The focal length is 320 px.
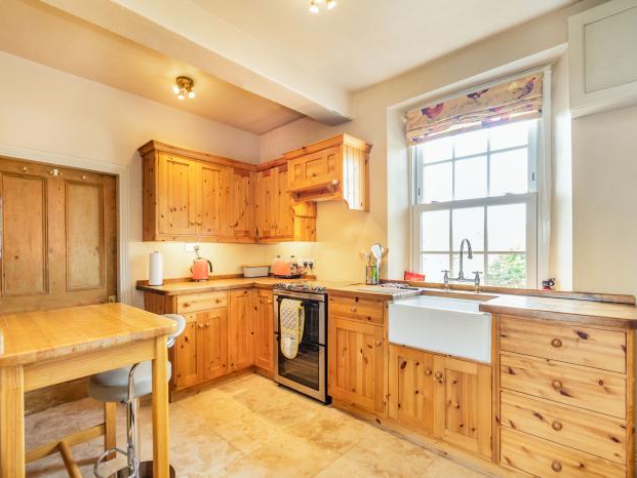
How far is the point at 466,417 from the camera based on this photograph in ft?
6.12

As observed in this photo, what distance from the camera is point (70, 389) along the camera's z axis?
2790mm

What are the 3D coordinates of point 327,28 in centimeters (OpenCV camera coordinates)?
(7, -149, 223)

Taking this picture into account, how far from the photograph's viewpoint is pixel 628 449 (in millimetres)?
1406

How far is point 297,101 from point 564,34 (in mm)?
1940

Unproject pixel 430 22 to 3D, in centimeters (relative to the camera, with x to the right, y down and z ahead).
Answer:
(77, -149, 216)

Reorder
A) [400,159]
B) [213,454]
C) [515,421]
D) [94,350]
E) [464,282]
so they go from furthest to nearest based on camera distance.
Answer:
1. [400,159]
2. [464,282]
3. [213,454]
4. [515,421]
5. [94,350]

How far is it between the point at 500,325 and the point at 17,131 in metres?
3.74

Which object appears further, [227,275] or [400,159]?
[227,275]

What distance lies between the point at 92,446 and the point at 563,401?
9.32 feet

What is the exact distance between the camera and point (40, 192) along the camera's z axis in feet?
8.89

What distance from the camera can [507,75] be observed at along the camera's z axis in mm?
2394

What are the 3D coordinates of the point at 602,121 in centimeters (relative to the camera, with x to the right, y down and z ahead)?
(173, -72, 189)

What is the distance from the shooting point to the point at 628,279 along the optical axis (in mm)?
1800

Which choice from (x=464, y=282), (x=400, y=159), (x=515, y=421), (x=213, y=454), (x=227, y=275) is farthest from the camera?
(x=227, y=275)

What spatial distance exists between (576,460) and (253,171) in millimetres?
3647

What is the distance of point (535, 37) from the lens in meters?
2.13

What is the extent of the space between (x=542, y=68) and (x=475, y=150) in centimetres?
68

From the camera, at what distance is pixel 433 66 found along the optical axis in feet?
8.63

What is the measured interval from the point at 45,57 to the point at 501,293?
3996 millimetres

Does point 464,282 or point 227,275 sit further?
point 227,275

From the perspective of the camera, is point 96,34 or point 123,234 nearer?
point 96,34

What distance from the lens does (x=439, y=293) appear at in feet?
8.16
